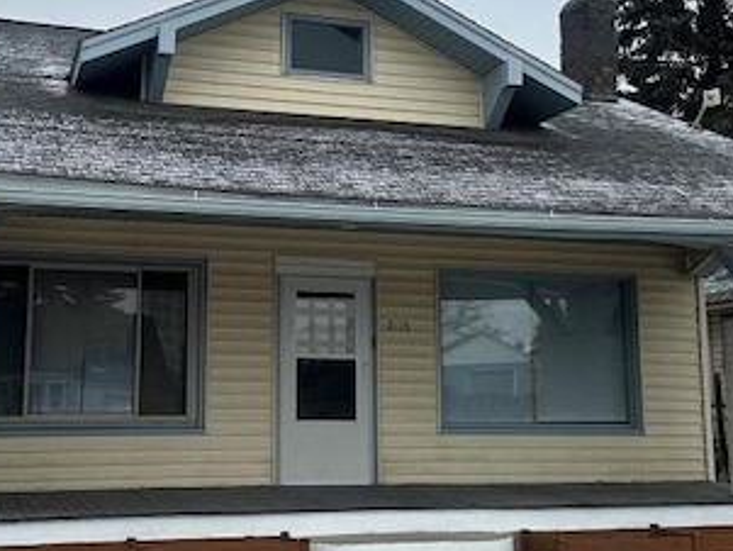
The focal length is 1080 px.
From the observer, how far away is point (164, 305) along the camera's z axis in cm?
914

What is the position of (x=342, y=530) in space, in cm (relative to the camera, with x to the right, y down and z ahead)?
(-19, 189, 814)

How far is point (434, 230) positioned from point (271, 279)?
2.03m

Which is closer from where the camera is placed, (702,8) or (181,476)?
(181,476)

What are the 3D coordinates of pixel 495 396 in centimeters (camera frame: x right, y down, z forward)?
(118, 111, 1018)

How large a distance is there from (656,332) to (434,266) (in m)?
2.37

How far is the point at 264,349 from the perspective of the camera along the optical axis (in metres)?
9.32

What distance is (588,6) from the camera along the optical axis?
13.5 metres

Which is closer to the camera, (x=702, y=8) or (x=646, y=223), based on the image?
(x=646, y=223)

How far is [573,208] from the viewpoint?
816cm

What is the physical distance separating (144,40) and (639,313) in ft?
17.4

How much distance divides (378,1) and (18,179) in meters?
4.68

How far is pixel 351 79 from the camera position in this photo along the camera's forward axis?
10200 mm

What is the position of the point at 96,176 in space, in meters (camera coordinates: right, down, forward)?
(-1.76, -0.64, 6.89)

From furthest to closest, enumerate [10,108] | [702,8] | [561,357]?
[702,8], [561,357], [10,108]

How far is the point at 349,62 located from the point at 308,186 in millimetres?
3083

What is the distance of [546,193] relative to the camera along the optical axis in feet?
27.7

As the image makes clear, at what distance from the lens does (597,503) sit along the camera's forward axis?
29.0ft

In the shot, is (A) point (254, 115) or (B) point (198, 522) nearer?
(B) point (198, 522)

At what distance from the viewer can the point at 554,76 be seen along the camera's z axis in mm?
10386

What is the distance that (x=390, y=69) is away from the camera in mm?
10359

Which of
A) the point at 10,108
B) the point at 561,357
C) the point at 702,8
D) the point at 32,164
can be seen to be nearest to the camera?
the point at 32,164

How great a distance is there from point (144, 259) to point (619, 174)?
4.13 m
